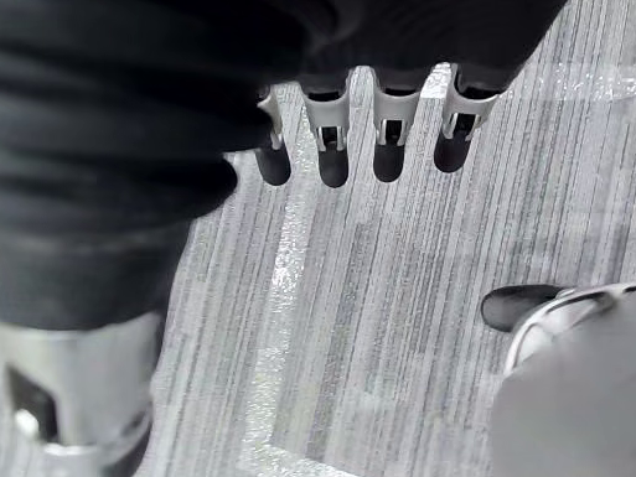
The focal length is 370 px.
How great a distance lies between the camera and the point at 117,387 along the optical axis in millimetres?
70

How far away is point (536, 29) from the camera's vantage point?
0.243 feet

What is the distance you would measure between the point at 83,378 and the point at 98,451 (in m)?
0.016

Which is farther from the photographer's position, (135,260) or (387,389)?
(387,389)

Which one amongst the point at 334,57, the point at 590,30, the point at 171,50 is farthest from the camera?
the point at 590,30

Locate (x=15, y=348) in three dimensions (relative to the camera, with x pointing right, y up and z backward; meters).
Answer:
(-0.050, -0.018, -0.062)

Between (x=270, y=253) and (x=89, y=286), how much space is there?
59.6 cm

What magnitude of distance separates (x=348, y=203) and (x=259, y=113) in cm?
55.9

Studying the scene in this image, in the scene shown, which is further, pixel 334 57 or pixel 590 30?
pixel 590 30

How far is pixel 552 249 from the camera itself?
1.732 feet

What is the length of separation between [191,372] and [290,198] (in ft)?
1.178

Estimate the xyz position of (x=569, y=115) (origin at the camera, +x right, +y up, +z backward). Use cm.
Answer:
(36.5, 17.8, -53.6)

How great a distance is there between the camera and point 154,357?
7.5 centimetres

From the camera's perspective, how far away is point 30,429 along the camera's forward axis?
6.7cm

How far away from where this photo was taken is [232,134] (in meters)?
0.063

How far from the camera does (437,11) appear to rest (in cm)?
6.7

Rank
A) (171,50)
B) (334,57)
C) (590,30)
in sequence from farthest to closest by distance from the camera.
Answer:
(590,30), (334,57), (171,50)

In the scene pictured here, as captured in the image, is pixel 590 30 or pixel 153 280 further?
pixel 590 30

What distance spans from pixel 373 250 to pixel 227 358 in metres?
0.319

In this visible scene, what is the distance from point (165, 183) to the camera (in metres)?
0.061

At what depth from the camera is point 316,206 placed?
0.639 meters

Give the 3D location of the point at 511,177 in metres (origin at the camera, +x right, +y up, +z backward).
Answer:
(0.288, 0.090, -0.552)
